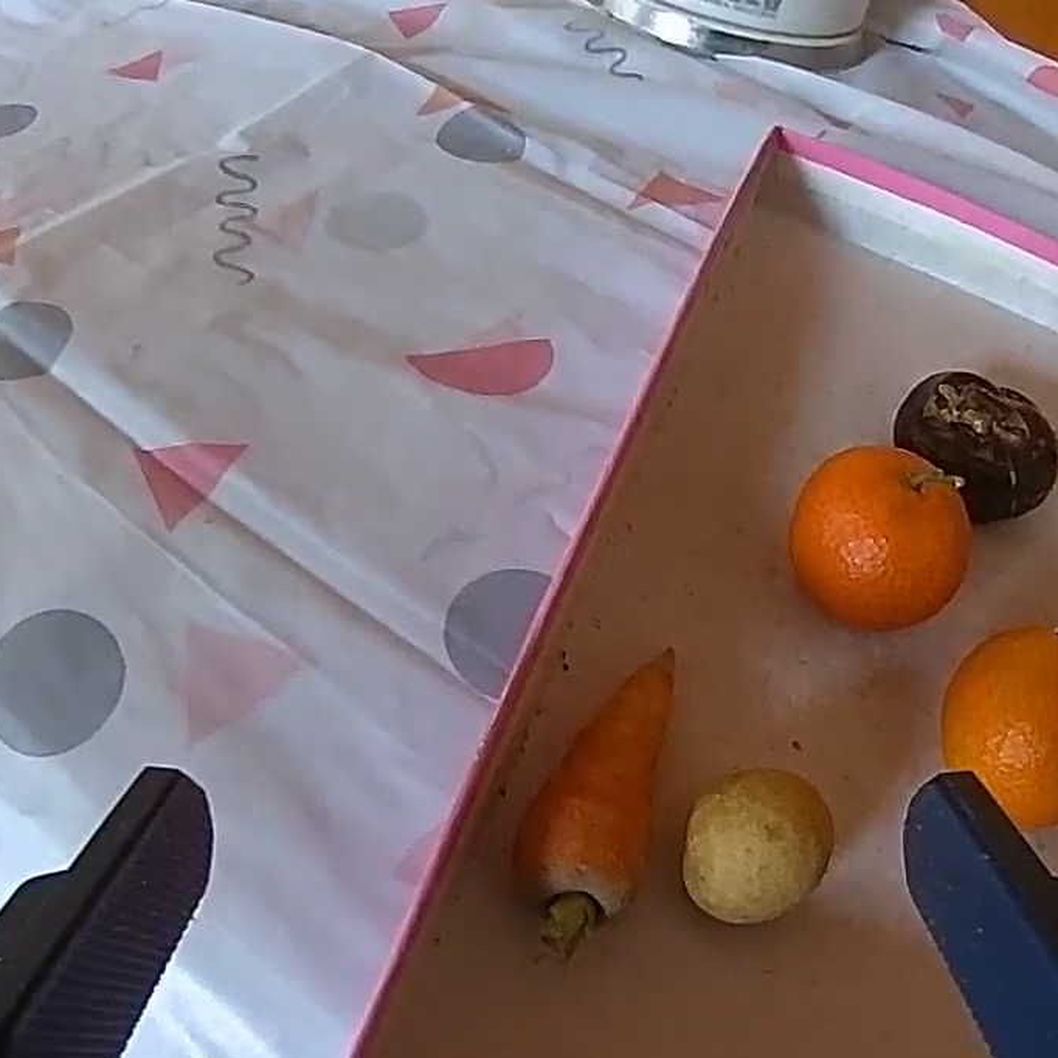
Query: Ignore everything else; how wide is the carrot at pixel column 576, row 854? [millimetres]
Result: It's about 18 mm across.
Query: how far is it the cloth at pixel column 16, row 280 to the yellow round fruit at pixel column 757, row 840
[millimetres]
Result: Straight line: 240 mm.
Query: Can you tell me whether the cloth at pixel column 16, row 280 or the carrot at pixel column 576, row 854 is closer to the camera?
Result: Going with the carrot.
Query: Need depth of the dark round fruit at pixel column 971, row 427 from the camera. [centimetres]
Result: It's roughly 22.4 cm from the lens.
